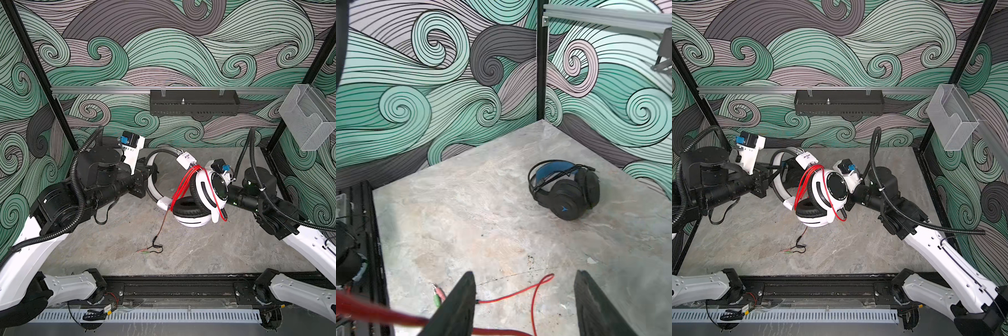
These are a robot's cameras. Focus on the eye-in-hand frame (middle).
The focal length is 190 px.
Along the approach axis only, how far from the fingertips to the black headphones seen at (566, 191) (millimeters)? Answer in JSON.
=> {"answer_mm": 339}
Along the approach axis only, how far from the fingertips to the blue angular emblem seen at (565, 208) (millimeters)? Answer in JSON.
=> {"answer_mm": 332}
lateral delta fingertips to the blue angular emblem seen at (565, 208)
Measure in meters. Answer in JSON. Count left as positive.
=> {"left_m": -0.107}
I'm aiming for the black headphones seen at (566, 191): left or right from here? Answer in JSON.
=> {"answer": "right"}
